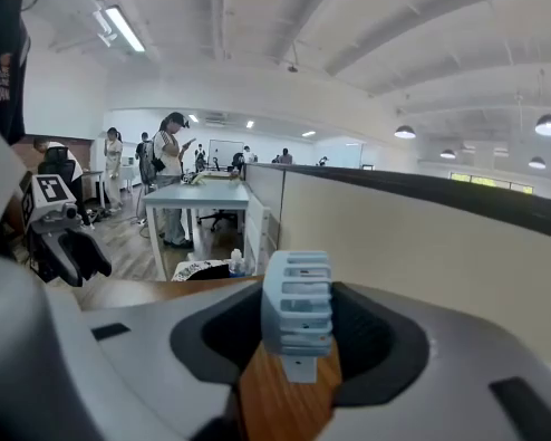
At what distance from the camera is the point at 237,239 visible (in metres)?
2.261

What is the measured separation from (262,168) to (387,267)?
1004 mm

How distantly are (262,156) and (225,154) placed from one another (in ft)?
3.914

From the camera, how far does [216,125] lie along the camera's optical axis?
15.813 ft

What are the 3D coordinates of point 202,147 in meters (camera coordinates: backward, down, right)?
(-5.042, -2.283, -2.440)

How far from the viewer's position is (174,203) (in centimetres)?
107.7

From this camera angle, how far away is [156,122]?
12.452 ft

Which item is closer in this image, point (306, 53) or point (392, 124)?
point (306, 53)

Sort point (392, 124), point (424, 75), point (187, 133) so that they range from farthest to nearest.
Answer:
point (187, 133) → point (392, 124) → point (424, 75)

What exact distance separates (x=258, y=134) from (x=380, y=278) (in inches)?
217.15

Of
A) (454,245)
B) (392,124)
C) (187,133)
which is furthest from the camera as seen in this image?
(187,133)

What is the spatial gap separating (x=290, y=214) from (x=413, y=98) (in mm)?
5146

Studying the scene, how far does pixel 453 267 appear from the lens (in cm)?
11.7

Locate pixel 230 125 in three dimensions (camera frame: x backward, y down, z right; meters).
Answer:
(-4.861, -2.979, -1.532)

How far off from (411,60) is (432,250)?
4.361 m

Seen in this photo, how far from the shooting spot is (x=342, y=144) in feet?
16.067

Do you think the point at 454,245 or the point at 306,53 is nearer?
the point at 454,245

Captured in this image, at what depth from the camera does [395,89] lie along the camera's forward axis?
2.730 meters

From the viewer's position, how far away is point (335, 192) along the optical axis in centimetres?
33.2

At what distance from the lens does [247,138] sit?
498.4 centimetres

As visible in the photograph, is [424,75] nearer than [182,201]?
No

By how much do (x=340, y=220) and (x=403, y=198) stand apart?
0.145 metres

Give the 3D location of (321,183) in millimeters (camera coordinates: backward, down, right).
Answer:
(-383, -88, 110)
